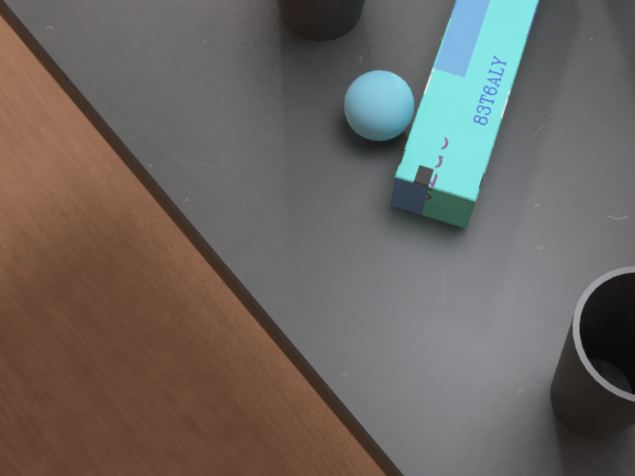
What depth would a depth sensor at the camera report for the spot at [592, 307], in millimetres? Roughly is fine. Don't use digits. Five hundred eighty-seven millimetres.
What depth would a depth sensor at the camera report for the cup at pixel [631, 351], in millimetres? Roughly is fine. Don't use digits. Six hundred thirty-one millimetres.
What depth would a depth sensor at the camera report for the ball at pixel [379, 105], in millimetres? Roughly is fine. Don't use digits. Six hundred seventy-five millimetres.
